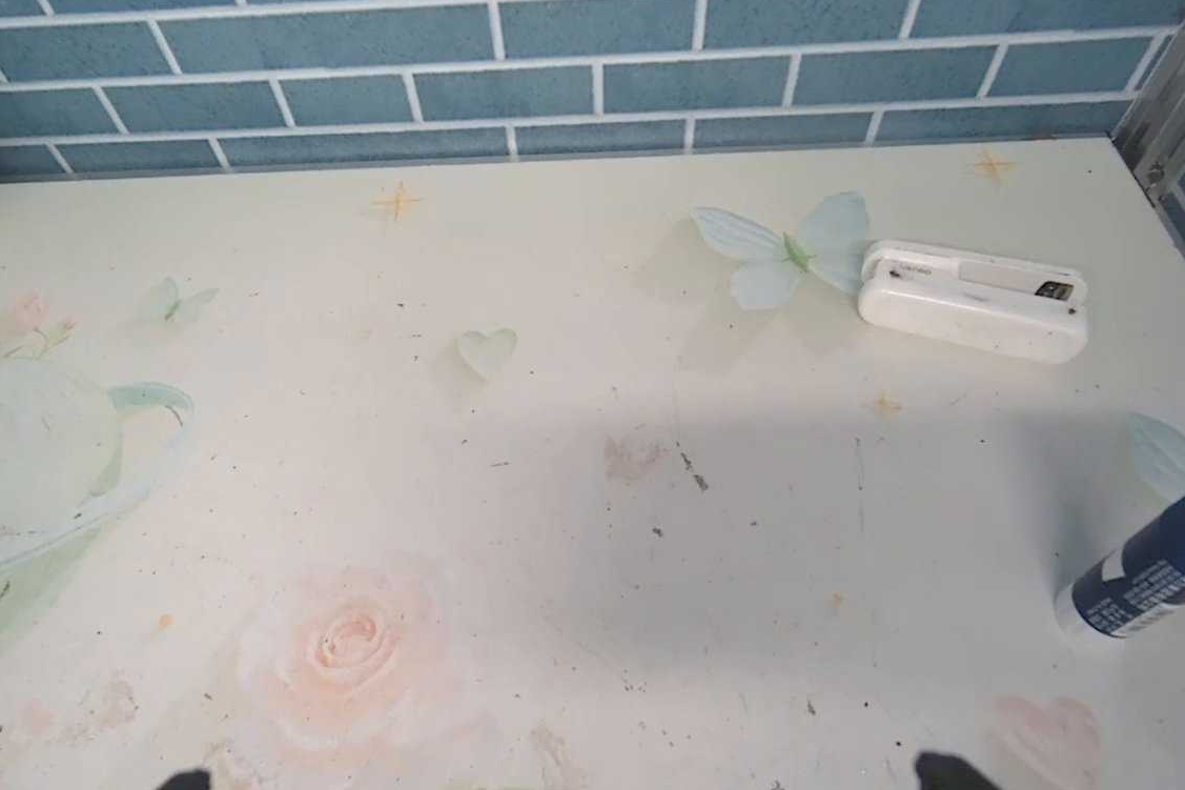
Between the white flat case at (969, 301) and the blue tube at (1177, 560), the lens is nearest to the blue tube.
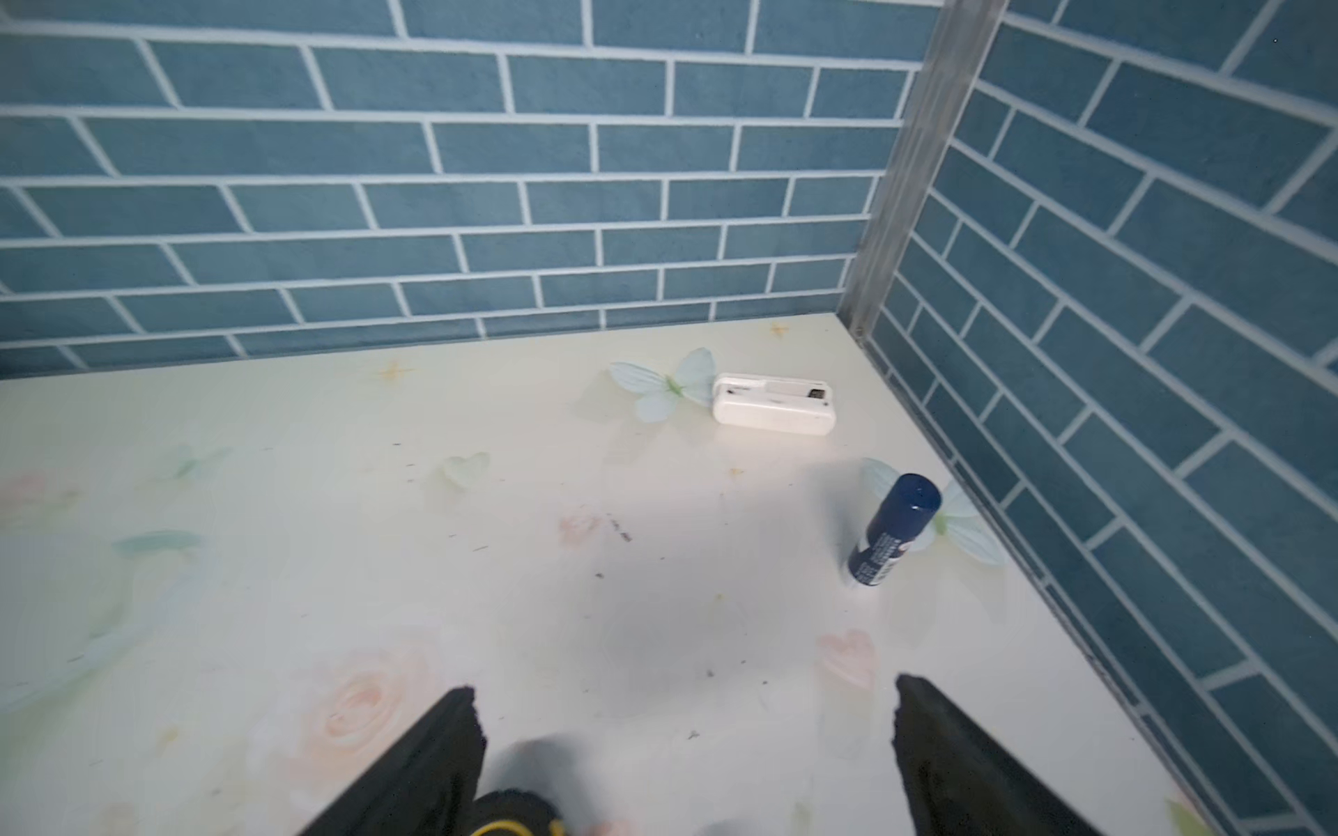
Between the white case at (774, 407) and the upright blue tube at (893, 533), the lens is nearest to the upright blue tube.
